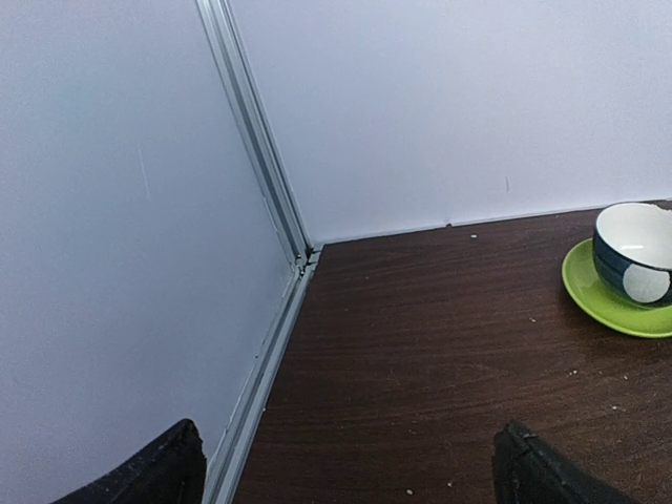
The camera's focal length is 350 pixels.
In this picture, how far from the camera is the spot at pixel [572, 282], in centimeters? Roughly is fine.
Roughly 28 cm.
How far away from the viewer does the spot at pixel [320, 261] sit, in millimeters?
Roughly 467 mm.
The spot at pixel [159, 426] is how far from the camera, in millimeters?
Roughly 219 mm.
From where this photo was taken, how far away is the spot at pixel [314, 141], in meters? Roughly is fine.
Roughly 0.45 m.
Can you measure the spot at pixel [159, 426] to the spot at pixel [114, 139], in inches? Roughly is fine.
Roughly 9 in.
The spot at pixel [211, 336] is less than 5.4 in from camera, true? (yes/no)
No.
